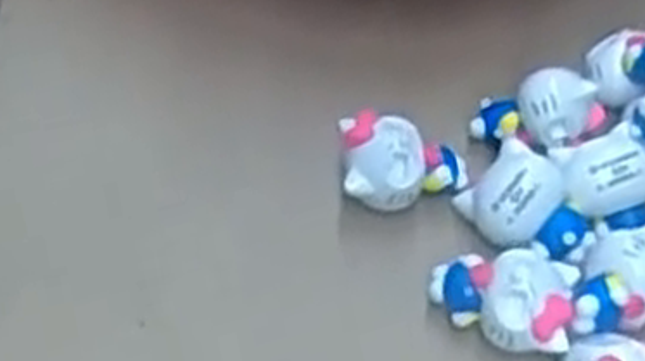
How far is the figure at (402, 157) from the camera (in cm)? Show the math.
Edge pixels: (341, 162), (465, 163)
Actual size ≈ 3.4 cm
Size in the image = √((465 - 341)² + (163 - 162)²) = 124 px
Focal length ≈ 1340 px
Distance = focal length × actual size / size in the image = 1340 × 3.4 / 124 = 36.7 cm
